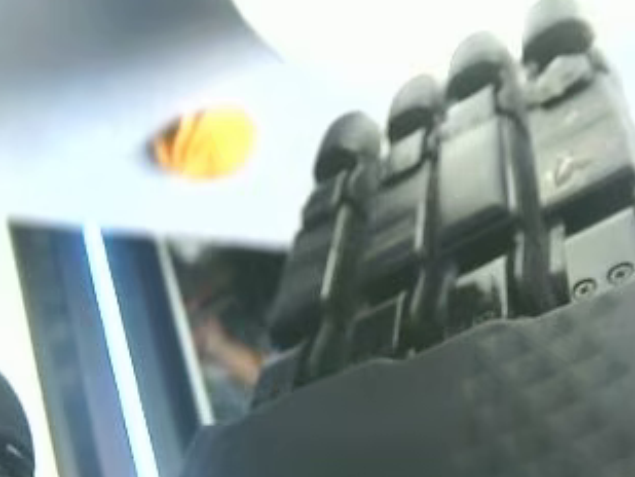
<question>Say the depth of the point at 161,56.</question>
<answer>23.9 cm</answer>
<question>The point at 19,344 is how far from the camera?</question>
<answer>52.6 cm</answer>
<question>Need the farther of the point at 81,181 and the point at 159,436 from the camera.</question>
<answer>the point at 159,436</answer>
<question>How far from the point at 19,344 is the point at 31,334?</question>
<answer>1.1 cm</answer>
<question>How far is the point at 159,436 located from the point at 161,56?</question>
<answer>40.4 cm</answer>
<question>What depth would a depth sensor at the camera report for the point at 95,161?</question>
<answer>28.8 cm</answer>
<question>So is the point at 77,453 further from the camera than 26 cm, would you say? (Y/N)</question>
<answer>Y</answer>
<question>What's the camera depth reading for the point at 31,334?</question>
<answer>53.1 cm</answer>
